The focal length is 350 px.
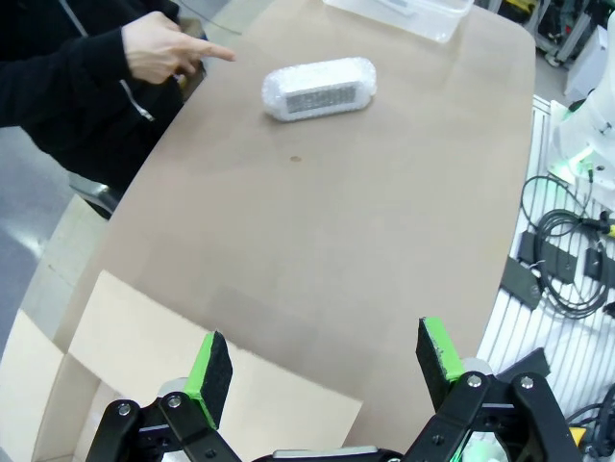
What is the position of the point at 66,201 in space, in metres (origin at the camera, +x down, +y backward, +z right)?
(-0.176, -1.551, -1.287)

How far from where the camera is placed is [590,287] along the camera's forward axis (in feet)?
1.863

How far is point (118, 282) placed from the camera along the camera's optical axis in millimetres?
372

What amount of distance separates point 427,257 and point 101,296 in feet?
1.423

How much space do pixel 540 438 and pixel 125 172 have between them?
79.6cm

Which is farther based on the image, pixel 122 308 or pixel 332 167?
pixel 332 167

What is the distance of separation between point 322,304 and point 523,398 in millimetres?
388

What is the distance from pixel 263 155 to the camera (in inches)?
20.99

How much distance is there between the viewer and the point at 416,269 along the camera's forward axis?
46.7cm

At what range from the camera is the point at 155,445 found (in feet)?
0.290

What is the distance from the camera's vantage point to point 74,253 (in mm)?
1459

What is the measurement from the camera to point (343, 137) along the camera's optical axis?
535 millimetres

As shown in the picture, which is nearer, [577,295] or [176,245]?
[176,245]

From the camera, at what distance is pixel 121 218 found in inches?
20.31

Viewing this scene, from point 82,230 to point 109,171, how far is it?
109.8 cm

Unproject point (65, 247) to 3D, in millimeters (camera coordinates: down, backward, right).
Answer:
(68, -1474, -1226)

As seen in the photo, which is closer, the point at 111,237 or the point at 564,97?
the point at 111,237
